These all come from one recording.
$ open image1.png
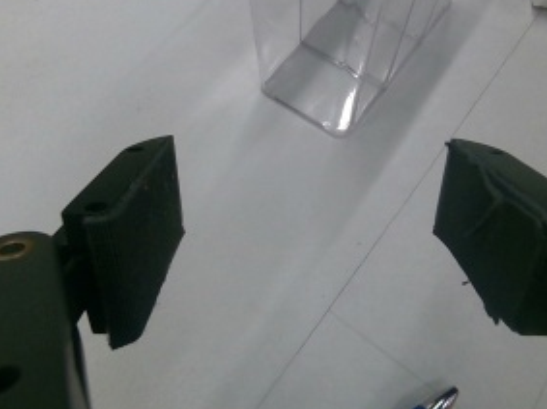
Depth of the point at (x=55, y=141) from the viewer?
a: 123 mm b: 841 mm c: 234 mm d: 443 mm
c

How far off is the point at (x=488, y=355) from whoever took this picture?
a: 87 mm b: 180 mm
b

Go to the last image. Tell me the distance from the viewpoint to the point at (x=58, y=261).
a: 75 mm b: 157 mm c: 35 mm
a

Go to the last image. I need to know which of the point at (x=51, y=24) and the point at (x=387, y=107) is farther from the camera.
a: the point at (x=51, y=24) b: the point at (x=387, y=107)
a

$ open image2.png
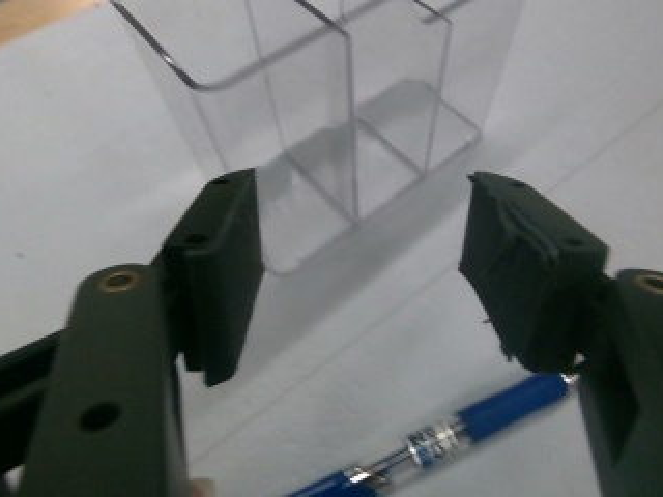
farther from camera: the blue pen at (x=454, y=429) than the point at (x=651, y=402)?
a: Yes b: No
a

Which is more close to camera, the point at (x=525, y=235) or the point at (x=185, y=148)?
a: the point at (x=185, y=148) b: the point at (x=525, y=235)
b

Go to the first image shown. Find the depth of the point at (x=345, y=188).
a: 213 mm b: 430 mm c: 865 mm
a

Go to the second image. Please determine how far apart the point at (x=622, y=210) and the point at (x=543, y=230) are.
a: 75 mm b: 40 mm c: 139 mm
c

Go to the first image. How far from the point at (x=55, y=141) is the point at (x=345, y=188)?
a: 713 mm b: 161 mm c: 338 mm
b

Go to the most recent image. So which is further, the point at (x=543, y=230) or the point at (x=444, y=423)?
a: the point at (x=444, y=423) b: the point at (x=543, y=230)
a

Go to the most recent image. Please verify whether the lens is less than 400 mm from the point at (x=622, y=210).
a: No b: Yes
b

